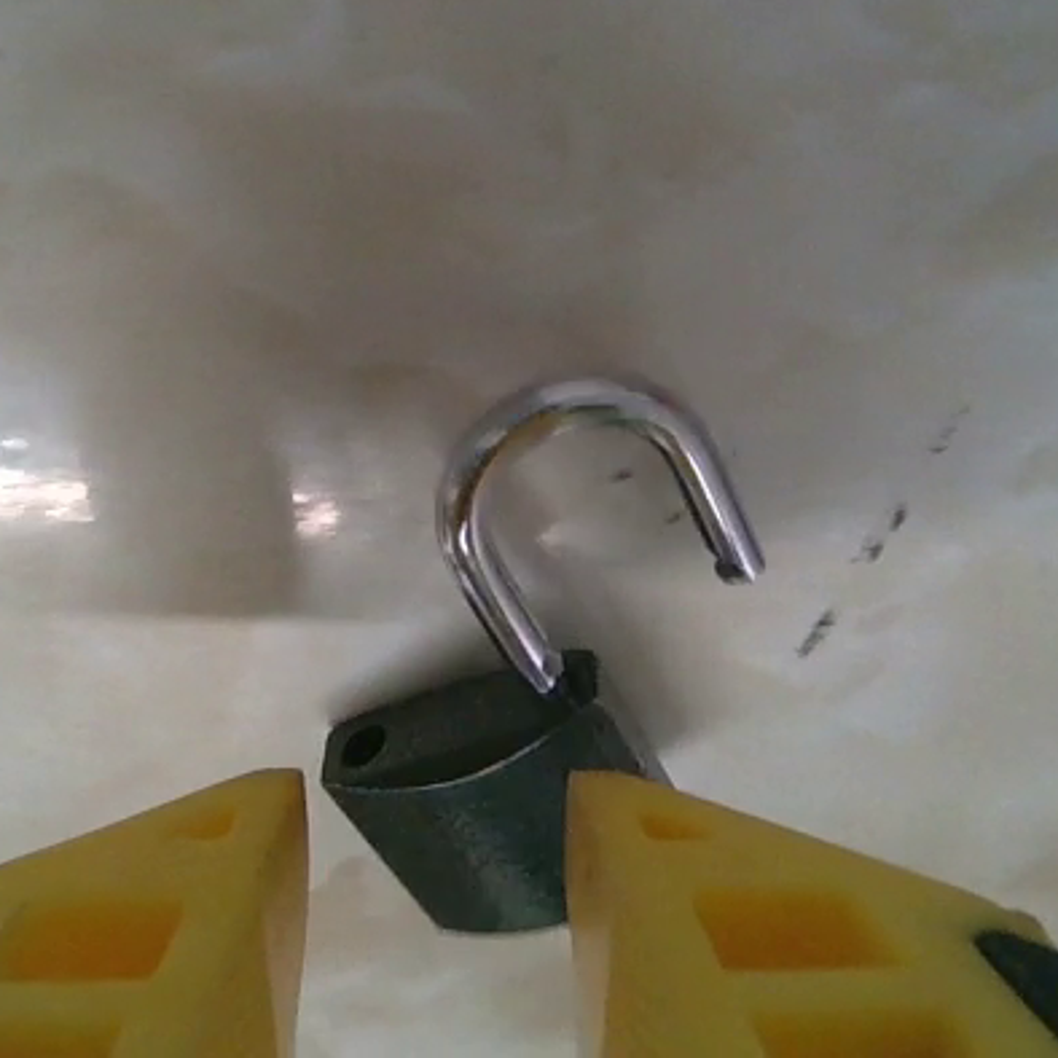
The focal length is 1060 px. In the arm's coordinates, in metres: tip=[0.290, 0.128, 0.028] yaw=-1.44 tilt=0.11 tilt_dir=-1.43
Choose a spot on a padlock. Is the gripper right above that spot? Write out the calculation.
Padlock: at (487, 820)
Where the gripper would land: (423, 717)
Error right in the image ~ 0.006 m
Error up in the image ~ -0.009 m
Image right, in the arm's axes = (cos(yaw), sin(yaw)) = (cos(-1.44), sin(-1.44)) = (0.130, -0.991)
Image up, in the arm's axes = (-sin(yaw), cos(yaw)) = (0.991, 0.130)
Move = error right * image right + error up * image up = 0.006 * (0.130, -0.991) + (-0.009) * (0.991, 0.130) = (-0.008, -0.007) m
Goal = tip + move = (0.290, 0.128) + (-0.008, -0.007) = (0.282, 0.121) m
Distance to move = sqrt((-0.008)**2 + (-0.007)**2) = 0.011 m
Lined up (within 0.02 m)? 0.011 < 0.02, so yes
